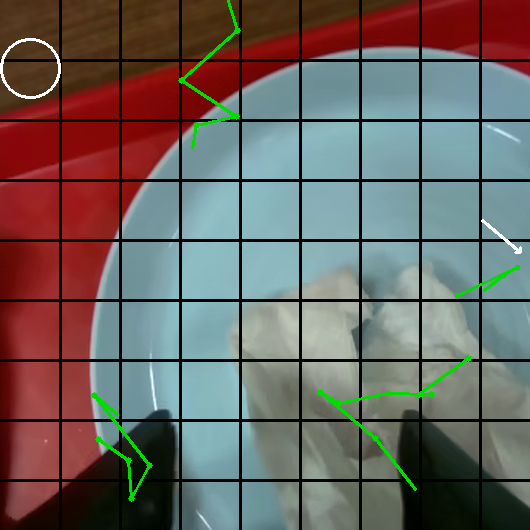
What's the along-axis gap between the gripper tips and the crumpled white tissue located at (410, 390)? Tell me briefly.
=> 27 mm along the approach axis.
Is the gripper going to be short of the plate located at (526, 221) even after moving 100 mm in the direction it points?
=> no
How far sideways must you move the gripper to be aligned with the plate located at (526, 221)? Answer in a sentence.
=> My estimate is 81 mm to the right.
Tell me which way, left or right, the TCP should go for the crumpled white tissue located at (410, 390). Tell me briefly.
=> Right, as far as I can tell.
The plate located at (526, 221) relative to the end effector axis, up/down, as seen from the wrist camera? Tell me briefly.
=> A correction of 14 mm up.
